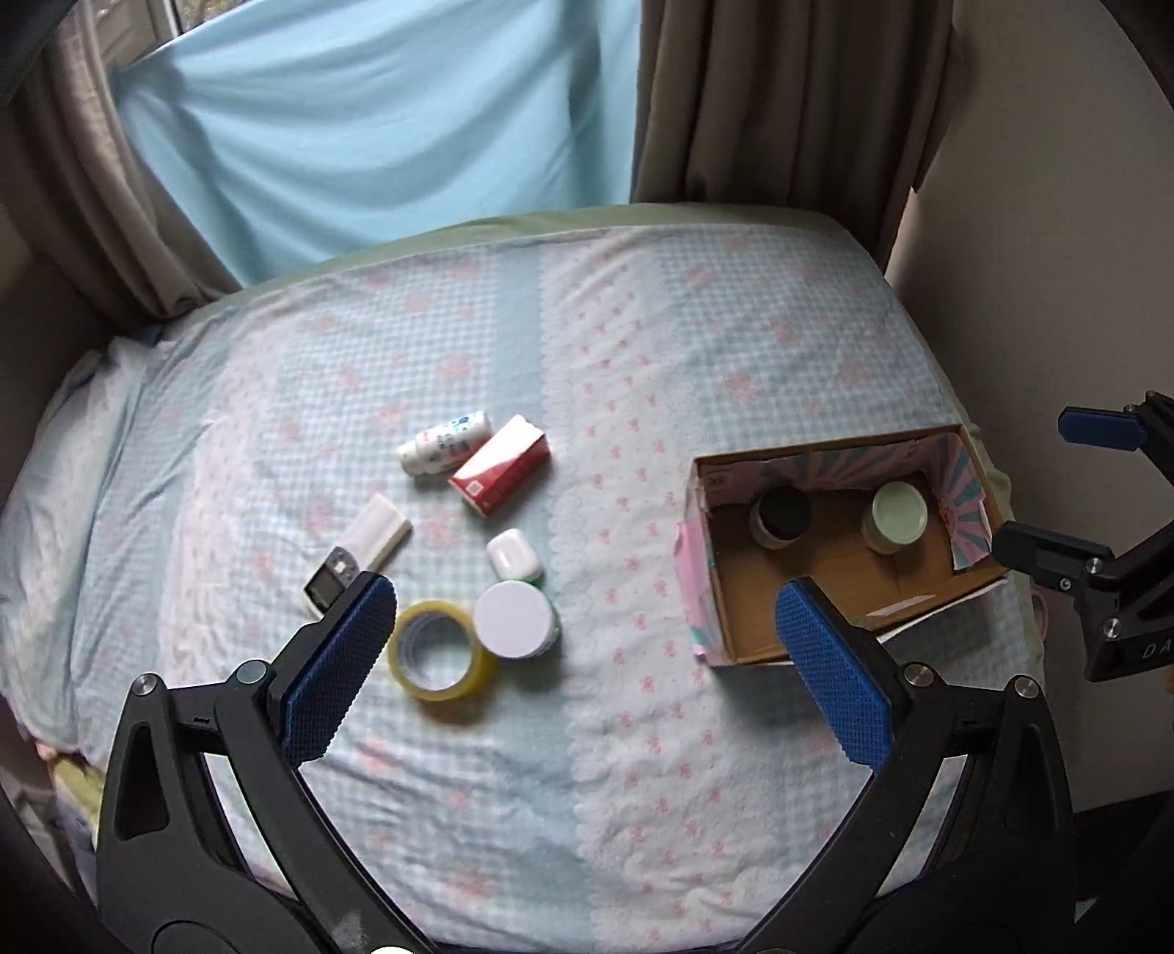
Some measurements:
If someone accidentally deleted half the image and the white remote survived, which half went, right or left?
right
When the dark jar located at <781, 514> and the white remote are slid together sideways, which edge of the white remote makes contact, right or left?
right
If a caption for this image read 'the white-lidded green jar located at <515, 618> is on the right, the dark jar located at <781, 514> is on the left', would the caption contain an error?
yes
